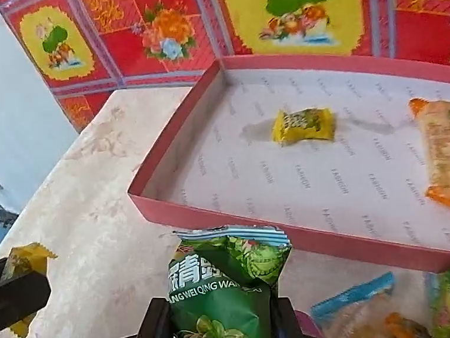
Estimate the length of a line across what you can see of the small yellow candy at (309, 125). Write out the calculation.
Real size: about 4.9 cm
Endpoints: (272, 129), (335, 123)
Size in the image = sqrt((335 - 272)^2 + (129 - 123)^2) = 63 px
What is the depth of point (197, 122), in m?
0.306
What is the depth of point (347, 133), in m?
0.259
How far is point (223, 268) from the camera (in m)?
0.114
